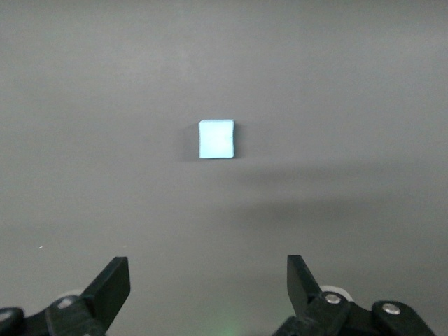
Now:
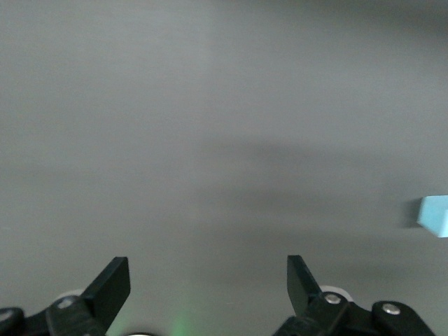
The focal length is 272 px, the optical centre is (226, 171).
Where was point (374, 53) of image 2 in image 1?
out of view
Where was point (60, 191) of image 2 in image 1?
[171, 201]
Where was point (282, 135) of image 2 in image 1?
[381, 109]
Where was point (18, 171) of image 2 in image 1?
[132, 188]
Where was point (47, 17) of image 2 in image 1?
[153, 41]
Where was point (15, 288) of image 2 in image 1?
[133, 306]
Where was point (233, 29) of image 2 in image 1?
[321, 17]
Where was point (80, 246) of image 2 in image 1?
[192, 255]
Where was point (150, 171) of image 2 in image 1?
[255, 167]
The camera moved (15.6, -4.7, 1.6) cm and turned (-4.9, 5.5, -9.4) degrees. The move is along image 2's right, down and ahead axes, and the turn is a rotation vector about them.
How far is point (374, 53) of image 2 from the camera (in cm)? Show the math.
Match in image 1: out of view, so can't triangulate
Depth by eye ≈ 46.6 cm
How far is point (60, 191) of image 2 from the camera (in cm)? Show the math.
Match in image 1: (171, 201)
Lens distortion: small
Corrected for the turn = (171, 201) rotated by (4.9, -5.5, 9.4) degrees = (141, 166)
Parallax in x = 141 - 60 = 81 px
Pixels from centre = 141 - 226 = -85 px
Depth = (focal length · move right - pixels from centre · move ahead) / parallax = (272 · 15.6 - (-85) · 1.6) / 81 = (4243.2 - (-136)) / 81 = 4379.2 / 81 = 54.1 cm
